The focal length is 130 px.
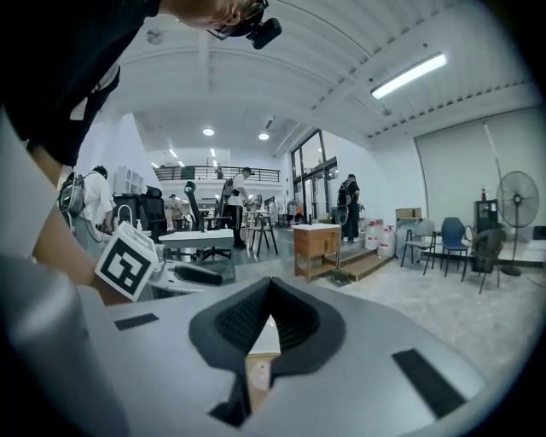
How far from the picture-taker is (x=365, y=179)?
3.035 m

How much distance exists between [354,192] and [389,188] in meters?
1.094

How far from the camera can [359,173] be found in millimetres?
3186

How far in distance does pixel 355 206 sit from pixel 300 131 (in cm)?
476.7

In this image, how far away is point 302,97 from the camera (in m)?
1.671

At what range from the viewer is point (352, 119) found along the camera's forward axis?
2.056 m

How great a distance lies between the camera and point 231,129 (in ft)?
18.345

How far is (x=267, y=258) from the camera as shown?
184.9cm

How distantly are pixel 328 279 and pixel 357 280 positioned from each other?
0.396 meters

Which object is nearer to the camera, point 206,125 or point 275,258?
point 275,258

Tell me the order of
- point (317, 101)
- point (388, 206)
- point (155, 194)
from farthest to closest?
point (388, 206)
point (317, 101)
point (155, 194)

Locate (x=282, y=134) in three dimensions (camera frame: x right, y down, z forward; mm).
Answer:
(473, -4387, 6418)

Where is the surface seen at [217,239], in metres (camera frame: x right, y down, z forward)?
(-0.498, 0.221, 1.059)

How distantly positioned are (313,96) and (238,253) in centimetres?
292.1

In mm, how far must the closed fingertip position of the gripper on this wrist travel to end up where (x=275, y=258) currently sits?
1860

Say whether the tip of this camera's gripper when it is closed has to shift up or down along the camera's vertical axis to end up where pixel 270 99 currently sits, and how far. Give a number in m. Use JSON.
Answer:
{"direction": "up", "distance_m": 1.857}

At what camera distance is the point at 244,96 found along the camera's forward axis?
1.470 meters

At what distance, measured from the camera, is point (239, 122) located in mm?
5179

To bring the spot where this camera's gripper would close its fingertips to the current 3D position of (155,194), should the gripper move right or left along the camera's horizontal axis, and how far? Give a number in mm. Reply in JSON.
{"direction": "left", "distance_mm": 1807}

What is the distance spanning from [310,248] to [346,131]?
103.94 inches

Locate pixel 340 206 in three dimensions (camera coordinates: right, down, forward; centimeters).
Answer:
(141.9, -17.1, 256.3)

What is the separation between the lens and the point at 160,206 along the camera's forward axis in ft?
5.358

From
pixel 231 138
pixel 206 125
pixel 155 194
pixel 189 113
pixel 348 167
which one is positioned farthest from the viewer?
pixel 231 138

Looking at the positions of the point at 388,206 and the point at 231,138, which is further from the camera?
the point at 231,138

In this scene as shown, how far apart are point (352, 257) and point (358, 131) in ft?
9.357

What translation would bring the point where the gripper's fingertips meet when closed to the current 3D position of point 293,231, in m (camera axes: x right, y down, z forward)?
(0.293, 0.202, 1.737)

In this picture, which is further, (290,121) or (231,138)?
(231,138)
